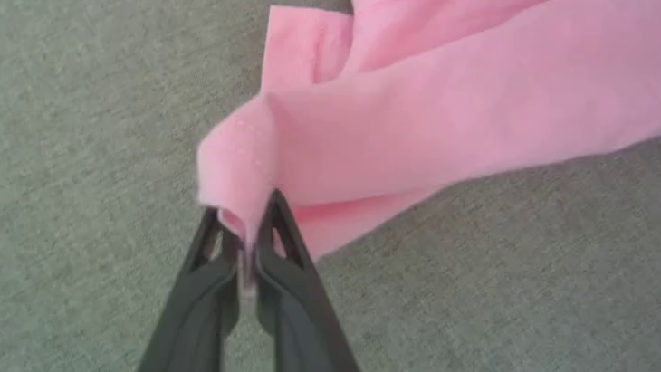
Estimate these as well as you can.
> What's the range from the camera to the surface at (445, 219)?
I'd say 6.8in.
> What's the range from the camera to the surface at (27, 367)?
I'd say 5.1in.
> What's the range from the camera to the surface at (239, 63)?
I'd say 6.5in.
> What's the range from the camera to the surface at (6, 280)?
I'd say 5.2in.
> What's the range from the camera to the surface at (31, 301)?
I'd say 5.2in.
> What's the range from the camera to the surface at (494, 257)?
I'd say 6.9in.
